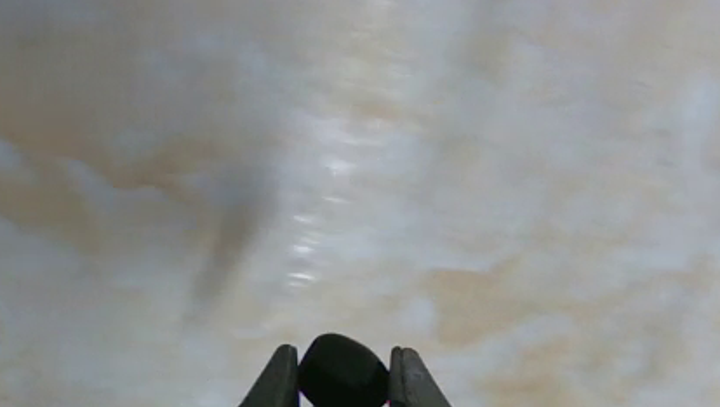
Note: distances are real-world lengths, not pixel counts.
Going straight from point 360,312 to point 440,188 covers 3.7 cm.
Going straight from point 432,30 to point 425,239 covers 5.1 cm.
Going straight from point 228,86 to point 480,289 covers 9.0 cm.
As for point 420,397 and point 228,86, the farther away is point 228,86.
Relative to the camera, point 480,289 sits at a depth of 20.3 cm.
From where the picture was taken, point 425,239 is about 18.9 cm away.
